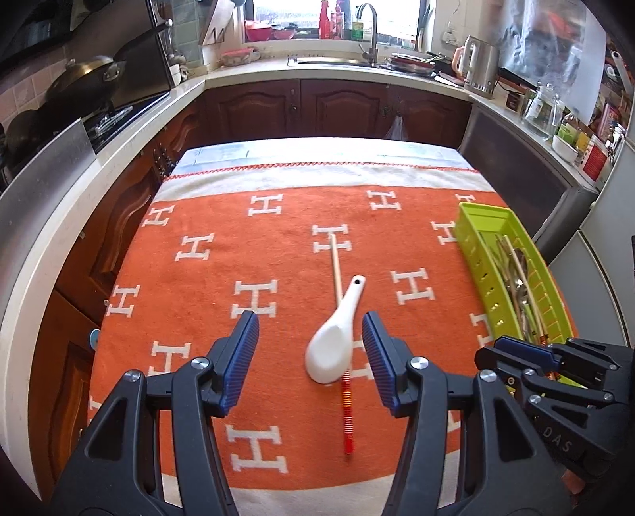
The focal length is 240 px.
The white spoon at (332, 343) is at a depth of 0.20 m.
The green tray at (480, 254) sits 0.24 m from the camera.
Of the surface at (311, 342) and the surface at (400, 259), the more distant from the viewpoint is the surface at (400, 259).
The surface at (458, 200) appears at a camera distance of 0.36 m.
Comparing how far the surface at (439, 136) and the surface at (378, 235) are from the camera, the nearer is the surface at (378, 235).
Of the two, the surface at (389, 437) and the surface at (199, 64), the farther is the surface at (199, 64).
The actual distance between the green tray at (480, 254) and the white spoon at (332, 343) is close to 0.21 m.
